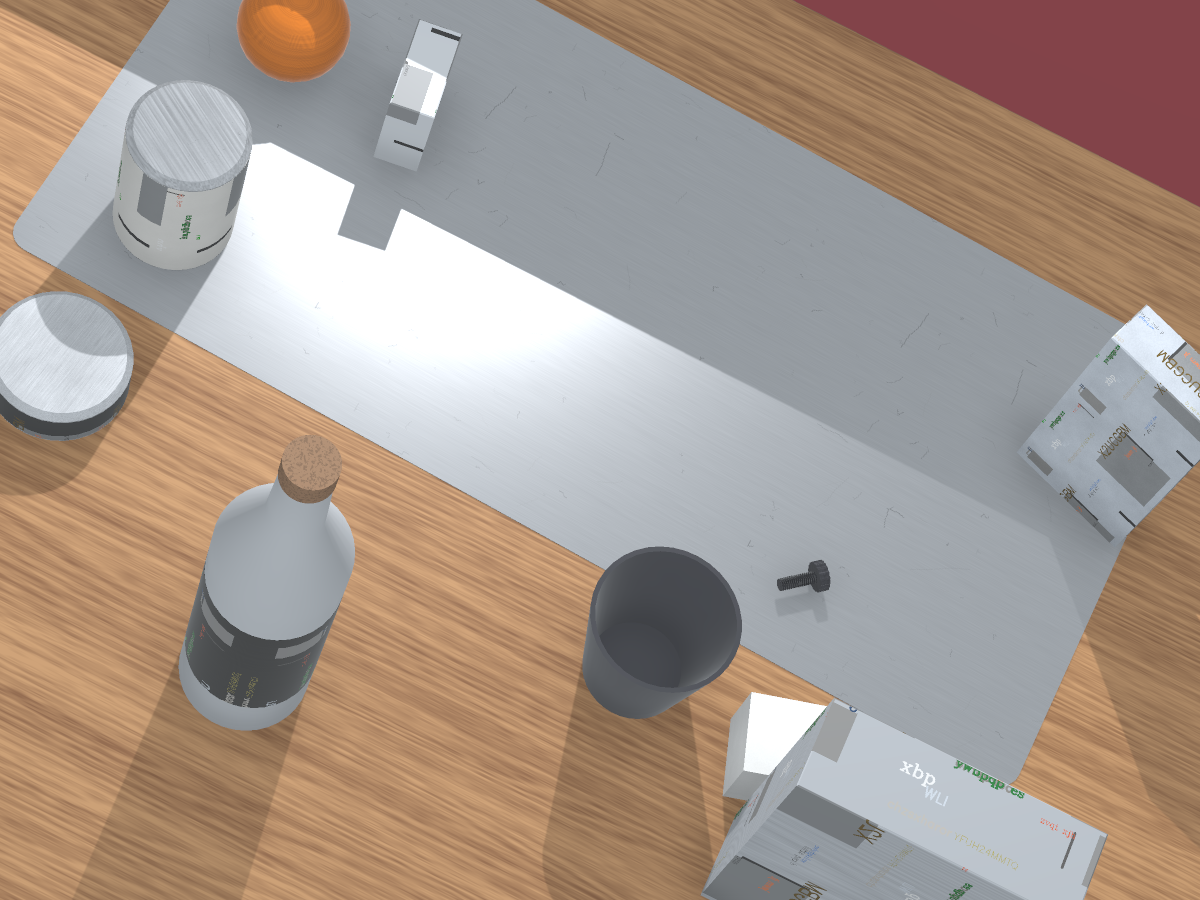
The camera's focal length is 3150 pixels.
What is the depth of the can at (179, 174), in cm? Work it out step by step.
Physical size: about 7.2 cm
Edge pixels: (120, 161), (241, 189)
Apparent size = sqrt((241 - 120)^2 + (189 - 161)^2) = 124 px
Depth = focal length * physical size / apparent size = 3150 * 7.2 / 124 = 182.9 cm
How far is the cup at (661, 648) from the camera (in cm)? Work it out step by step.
Physical size: about 10.0 cm
Edge pixels: (652, 716), (676, 548)
Apparent size = sqrt((676 - 652)^2 + (716 - 548)^2) = 170 px
Depth = focal length * physical size / apparent size = 3150 * 10.0 / 170 = 185.3 cm
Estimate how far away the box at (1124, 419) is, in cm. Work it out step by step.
Physical size: about 8.6 cm
Edge pixels: (1079, 376), (1183, 476)
Apparent size = sqrt((1183 - 1079)^2 + (476 - 376)^2) = 144 px
Depth = focal length * physical size / apparent size = 3150 * 8.6 / 144 = 188.1 cm
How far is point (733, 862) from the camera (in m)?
1.77
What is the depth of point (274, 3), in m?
1.94
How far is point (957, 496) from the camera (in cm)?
197.2
